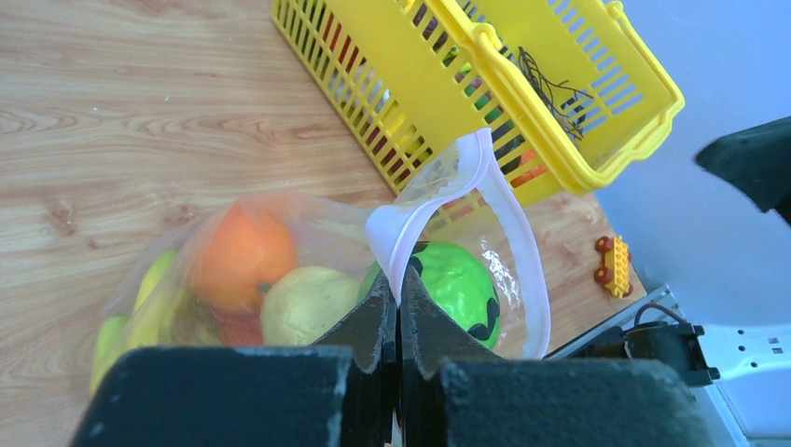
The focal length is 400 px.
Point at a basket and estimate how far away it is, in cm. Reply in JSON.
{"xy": [413, 60], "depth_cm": 38.2}
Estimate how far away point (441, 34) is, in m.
0.345
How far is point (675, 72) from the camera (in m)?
0.679
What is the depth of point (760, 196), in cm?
17.9
